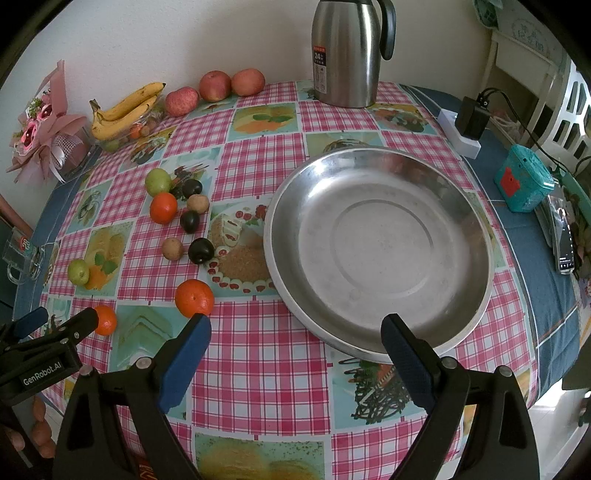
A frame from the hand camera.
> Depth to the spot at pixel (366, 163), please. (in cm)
24.4 centimetres
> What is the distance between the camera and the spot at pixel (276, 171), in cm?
27.1 centimetres
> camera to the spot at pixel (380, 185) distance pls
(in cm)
24.8 centimetres
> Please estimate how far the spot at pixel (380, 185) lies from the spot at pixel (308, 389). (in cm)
22.9 centimetres
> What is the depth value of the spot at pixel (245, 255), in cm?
22.3 centimetres
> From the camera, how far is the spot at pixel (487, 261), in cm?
16.3 centimetres
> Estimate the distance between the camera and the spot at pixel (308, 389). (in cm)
16.0 centimetres
